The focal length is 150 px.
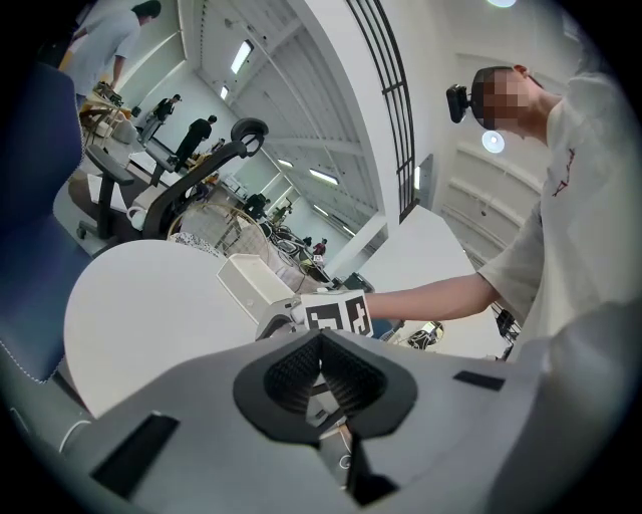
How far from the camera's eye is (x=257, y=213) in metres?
4.74

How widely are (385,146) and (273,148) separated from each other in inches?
177.80

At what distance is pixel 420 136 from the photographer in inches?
94.28

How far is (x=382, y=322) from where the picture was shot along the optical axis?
6.351ft

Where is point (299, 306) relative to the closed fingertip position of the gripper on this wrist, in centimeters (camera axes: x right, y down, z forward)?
(-3.6, 1.6, 8.9)

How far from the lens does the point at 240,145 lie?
494mm

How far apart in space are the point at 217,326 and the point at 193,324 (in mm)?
48

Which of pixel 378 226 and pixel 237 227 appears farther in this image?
pixel 378 226

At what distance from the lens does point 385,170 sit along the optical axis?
2151 millimetres

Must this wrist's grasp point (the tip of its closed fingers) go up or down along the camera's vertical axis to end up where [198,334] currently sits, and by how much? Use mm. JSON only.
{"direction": "down", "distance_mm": 83}

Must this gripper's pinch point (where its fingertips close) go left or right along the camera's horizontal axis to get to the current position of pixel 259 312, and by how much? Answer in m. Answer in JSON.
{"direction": "left", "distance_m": 0.154}

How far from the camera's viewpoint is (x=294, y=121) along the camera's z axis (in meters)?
2.78

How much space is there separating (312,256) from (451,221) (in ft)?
23.75

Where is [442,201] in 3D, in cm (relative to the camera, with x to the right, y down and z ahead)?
(500.0, -221.9, 498.4)

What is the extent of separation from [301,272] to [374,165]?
1.94 meters

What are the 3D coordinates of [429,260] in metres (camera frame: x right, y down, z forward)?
(2.605, 0.113, 3.139)

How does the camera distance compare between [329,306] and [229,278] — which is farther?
[229,278]

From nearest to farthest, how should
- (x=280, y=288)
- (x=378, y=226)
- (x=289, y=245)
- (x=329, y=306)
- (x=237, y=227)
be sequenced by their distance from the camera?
(x=329, y=306) → (x=280, y=288) → (x=289, y=245) → (x=237, y=227) → (x=378, y=226)

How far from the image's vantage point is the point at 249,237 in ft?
4.00

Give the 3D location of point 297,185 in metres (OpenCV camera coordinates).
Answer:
(-0.863, -2.724, 5.508)

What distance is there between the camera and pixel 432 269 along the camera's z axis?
3043 mm

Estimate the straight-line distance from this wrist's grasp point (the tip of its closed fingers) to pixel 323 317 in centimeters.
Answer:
6.7

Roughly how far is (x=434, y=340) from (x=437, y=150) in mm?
4629

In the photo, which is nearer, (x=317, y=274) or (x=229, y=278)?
(x=229, y=278)

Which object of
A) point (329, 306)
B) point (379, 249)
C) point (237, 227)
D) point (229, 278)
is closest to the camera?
point (329, 306)

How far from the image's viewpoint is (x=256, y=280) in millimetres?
370

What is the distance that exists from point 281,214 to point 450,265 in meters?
5.65
